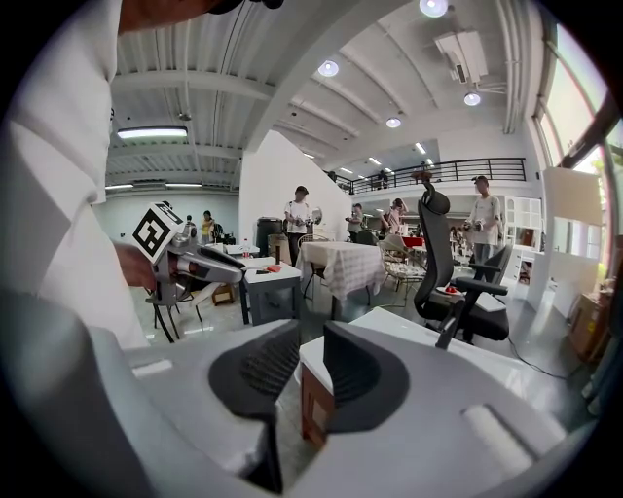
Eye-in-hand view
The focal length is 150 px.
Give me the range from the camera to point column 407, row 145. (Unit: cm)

About 465.3cm.

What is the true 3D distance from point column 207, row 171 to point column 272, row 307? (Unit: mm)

It's about 4770mm.

